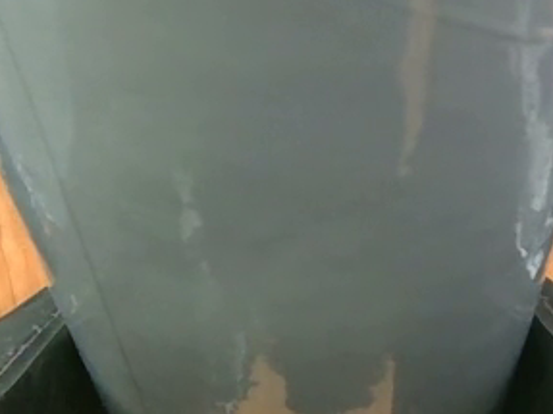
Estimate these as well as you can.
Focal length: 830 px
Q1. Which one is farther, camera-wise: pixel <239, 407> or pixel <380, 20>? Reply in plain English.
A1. For pixel <239, 407> versus pixel <380, 20>, the deeper object is pixel <239, 407>.

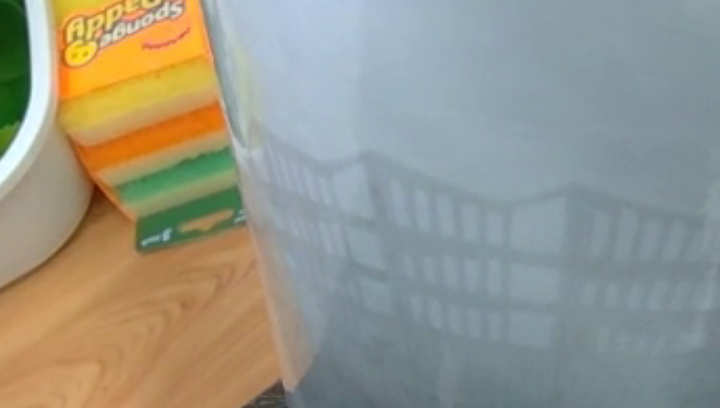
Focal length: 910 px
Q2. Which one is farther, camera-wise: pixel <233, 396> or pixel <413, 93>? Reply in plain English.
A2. For pixel <233, 396> versus pixel <413, 93>, the deeper object is pixel <233, 396>.

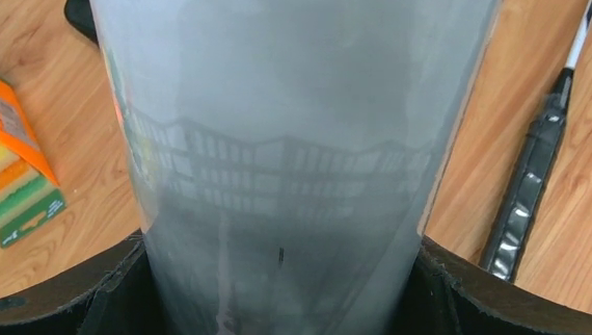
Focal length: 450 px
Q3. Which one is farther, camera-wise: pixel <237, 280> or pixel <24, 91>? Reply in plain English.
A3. For pixel <237, 280> versus pixel <24, 91>, the deeper object is pixel <24, 91>.

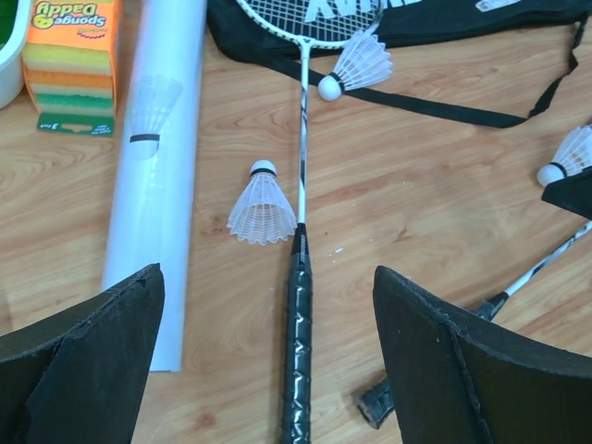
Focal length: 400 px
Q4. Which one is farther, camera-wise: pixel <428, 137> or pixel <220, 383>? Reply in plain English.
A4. For pixel <428, 137> versus pixel <220, 383>, the deeper object is pixel <428, 137>.

